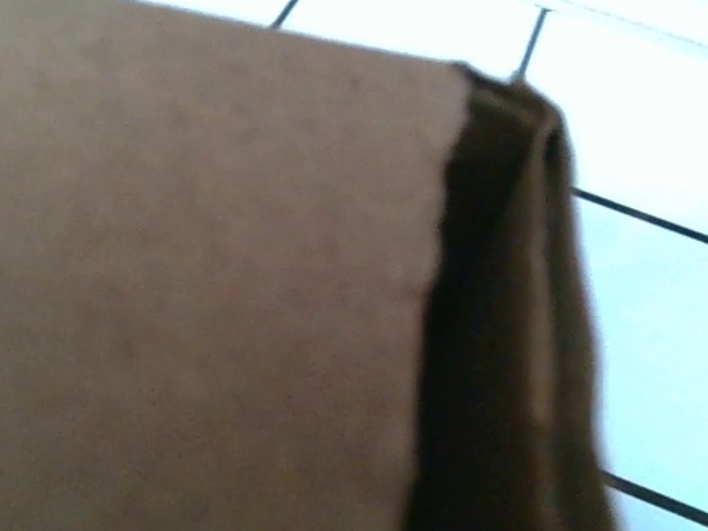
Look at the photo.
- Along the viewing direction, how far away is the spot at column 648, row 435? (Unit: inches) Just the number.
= 7.5
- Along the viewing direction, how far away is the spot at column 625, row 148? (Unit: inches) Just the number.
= 10.0
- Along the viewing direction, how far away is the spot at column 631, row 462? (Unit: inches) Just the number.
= 7.3
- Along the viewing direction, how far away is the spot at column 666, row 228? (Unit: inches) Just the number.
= 9.2
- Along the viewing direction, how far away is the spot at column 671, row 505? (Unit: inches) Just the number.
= 7.1
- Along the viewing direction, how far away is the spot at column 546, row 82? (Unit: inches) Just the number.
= 10.6
